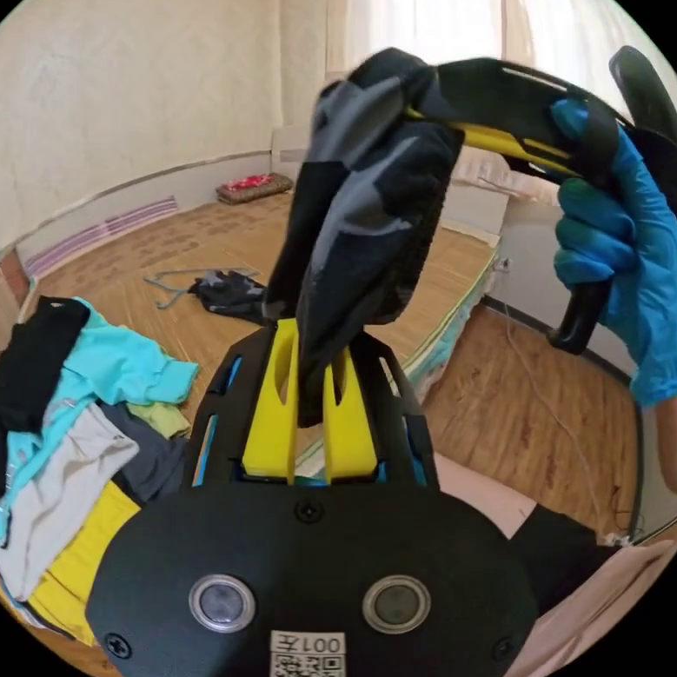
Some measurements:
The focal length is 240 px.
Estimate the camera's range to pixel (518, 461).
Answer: Maybe 78 cm.
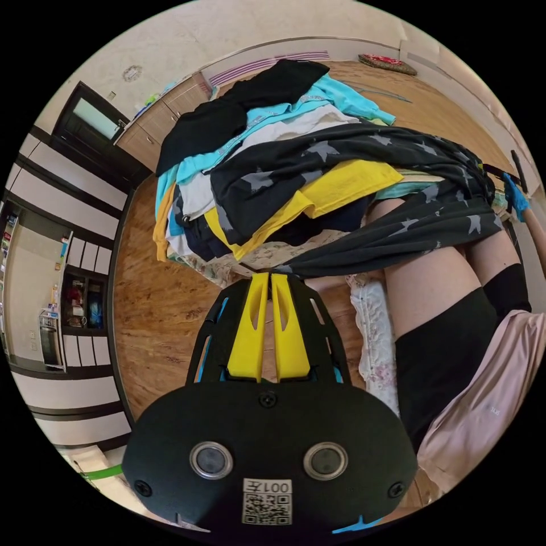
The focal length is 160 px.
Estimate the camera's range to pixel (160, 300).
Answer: Maybe 110 cm.
